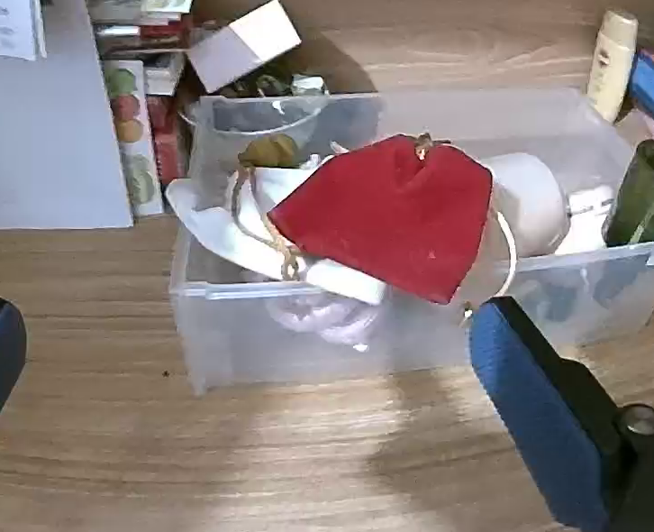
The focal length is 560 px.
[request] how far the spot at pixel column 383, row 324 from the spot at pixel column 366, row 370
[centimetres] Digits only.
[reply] 3.9
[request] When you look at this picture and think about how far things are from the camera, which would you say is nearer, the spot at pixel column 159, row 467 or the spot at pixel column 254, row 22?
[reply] spot at pixel column 159, row 467
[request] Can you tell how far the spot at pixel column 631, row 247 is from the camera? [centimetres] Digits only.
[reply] 23.4
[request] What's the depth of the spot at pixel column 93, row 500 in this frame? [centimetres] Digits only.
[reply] 21.8
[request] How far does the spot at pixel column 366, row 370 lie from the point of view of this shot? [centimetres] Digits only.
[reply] 27.2
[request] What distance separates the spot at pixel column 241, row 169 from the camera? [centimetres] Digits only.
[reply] 23.9
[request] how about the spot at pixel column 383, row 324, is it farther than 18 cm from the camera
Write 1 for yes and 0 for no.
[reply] 1
